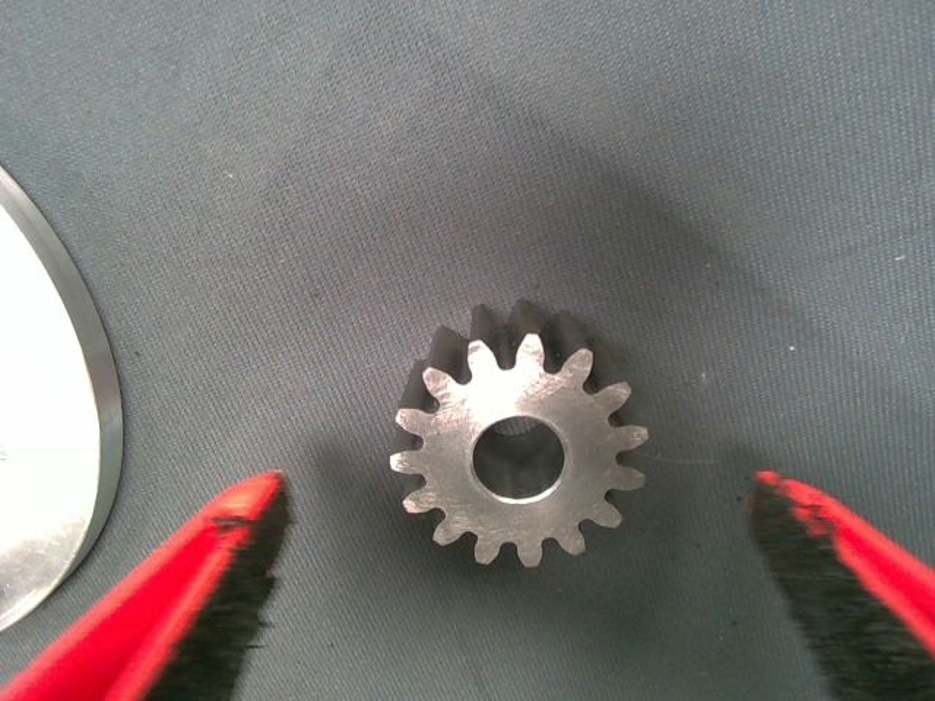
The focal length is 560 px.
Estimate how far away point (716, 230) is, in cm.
10.1
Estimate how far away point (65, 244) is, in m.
0.104
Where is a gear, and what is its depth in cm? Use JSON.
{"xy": [523, 500], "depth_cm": 9.2}
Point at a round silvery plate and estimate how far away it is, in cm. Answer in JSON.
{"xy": [60, 393], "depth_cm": 10.6}
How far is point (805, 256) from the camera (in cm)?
10.2
